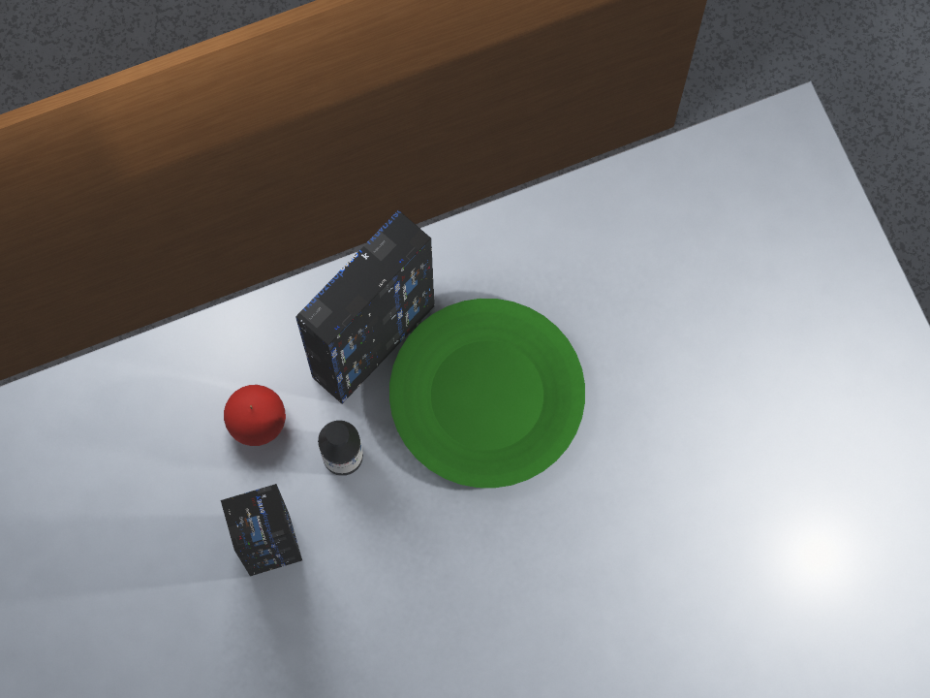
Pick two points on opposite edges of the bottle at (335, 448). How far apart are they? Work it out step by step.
True span ≈ 5.4 cm
Edges: (321, 452), (361, 442)
Span in the image = √((361 - 321)² + (452 - 442)²) = 41 px
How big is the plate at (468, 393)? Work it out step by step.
True span ≈ 26.7 cm
Edges: (389, 393), (584, 393)
Span in the image = 584 - 389 = 195 px
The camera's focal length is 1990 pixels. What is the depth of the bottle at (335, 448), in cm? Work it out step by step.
Distance from the camera = focal length × true span / span in the image = 1990 × 5.4 / 41 = 262.1 cm
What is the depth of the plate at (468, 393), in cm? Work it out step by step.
Distance from the camera = focal length × true span / span in the image = 1990 × 26.7 / 195 = 272.5 cm
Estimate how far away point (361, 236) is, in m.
3.679
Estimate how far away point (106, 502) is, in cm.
270.7
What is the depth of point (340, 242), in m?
3.668
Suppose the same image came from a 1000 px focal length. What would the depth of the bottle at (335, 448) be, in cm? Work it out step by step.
Distance from the camera = focal length × true span / span in the image = 1000 × 5.4 / 41 = 131.7 cm
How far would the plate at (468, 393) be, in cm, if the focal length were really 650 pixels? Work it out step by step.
Distance from the camera = focal length × true span / span in the image = 650 × 26.7 / 195 = 89.0 cm
